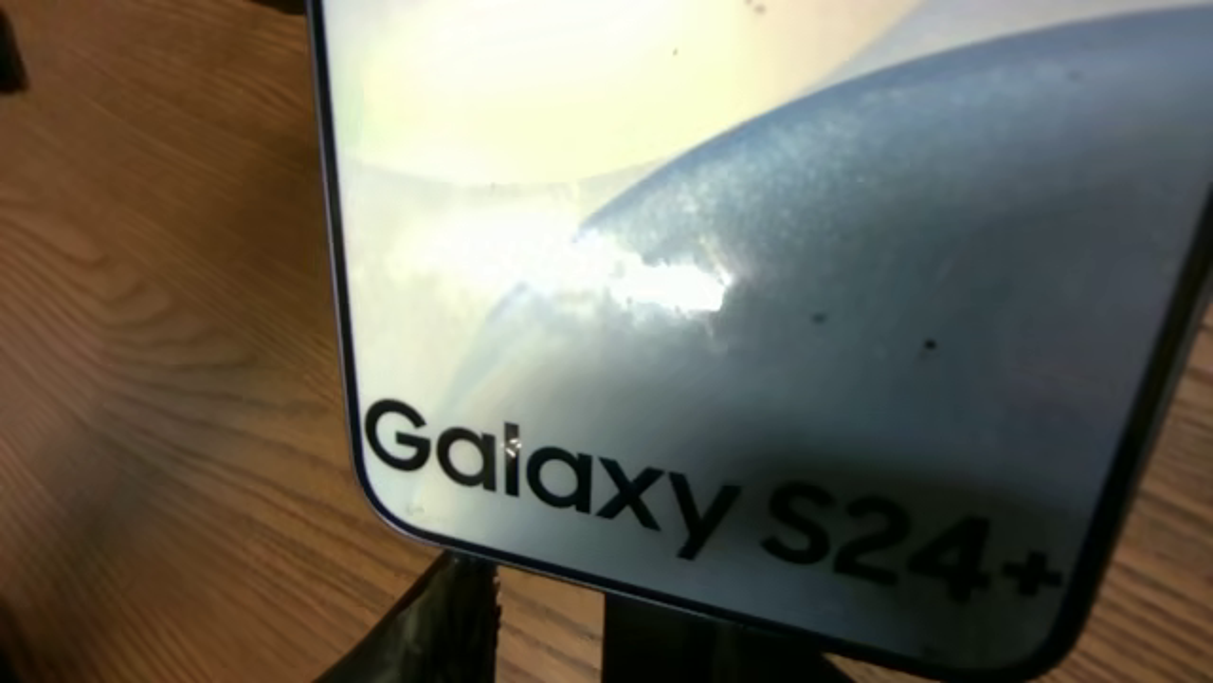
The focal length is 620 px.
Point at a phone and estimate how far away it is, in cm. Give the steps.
Position in the image: (772, 247)
Edges: (342, 339), (1189, 339)
Span in the image = 1189 - 342 = 847 px
Real span ≈ 7.2 cm
Distance from the camera = focal length · real span / span in the image = 620 · 7.2 / 847 = 5.3 cm
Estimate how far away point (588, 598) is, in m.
0.187
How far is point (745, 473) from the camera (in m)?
0.055
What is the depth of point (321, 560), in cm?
23.2
